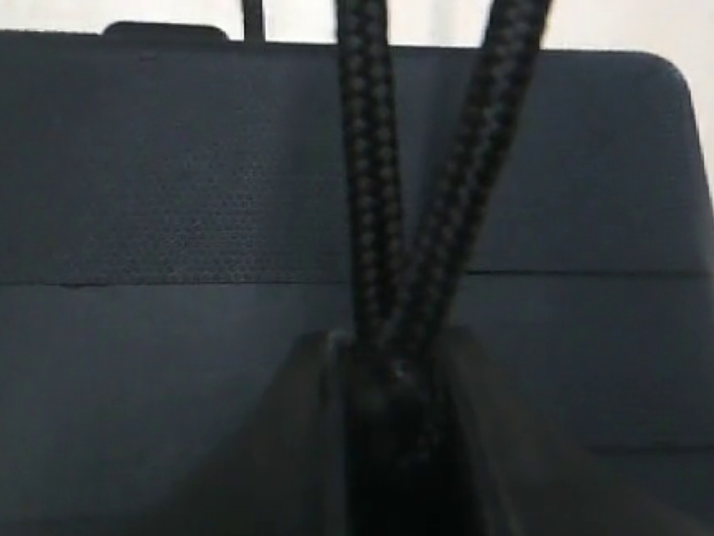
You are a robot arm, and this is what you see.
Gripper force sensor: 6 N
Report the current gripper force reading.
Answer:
6 N
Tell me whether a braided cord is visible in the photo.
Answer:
Yes, a braided cord is visible.
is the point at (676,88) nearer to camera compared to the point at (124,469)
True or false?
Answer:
False.
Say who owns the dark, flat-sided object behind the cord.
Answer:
I can't tell who owns it from the photo.
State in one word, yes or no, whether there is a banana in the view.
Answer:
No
